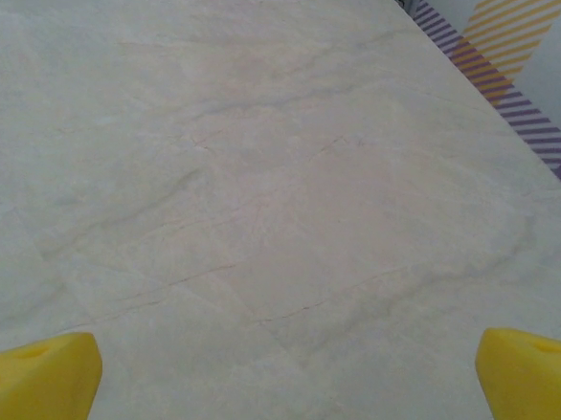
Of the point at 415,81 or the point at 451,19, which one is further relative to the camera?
the point at 451,19

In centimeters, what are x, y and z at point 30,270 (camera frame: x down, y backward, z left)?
(3.0, -18.4, 12.3)

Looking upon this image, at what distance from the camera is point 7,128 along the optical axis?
0.787 ft

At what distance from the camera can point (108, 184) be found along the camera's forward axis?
22.0 cm

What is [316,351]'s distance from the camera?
172 mm

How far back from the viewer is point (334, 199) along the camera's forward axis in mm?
228

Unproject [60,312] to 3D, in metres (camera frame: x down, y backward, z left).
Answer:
(0.047, -0.172, 0.101)

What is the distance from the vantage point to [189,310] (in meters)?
0.18

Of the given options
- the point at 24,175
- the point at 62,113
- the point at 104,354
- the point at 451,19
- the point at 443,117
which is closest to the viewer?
the point at 104,354

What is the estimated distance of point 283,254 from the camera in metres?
0.20

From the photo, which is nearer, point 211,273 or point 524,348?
point 524,348

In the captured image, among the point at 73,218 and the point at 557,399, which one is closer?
the point at 557,399

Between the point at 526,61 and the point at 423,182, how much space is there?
19.7 cm

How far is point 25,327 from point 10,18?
288 mm

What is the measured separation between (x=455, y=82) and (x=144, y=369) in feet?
1.03

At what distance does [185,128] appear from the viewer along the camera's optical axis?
253 millimetres

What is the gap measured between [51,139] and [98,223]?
0.08 meters

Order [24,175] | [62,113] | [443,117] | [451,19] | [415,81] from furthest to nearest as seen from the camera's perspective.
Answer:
[451,19] > [415,81] > [443,117] > [62,113] > [24,175]

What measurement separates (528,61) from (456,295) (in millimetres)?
259

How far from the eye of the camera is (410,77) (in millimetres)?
315

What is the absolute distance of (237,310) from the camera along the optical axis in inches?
7.11

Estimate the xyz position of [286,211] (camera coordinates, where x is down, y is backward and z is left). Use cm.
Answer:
(0.1, -21.9, -0.4)

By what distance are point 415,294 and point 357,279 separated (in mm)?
31
